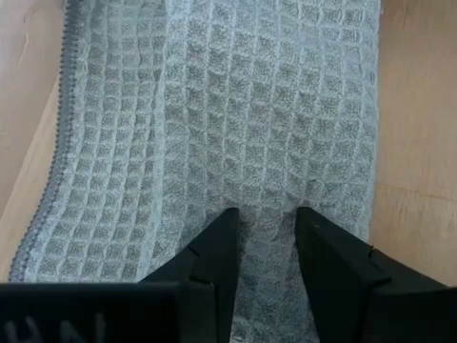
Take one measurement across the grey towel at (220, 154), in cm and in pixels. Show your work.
Real size ≈ 12.1 cm
Edge pixels: (59, 123), (373, 184)
Size in pixels = sqrt((373 - 59)^2 + (184 - 123)^2) = 320 px
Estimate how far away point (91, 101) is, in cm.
12.2
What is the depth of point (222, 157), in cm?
10.4
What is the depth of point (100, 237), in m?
0.11
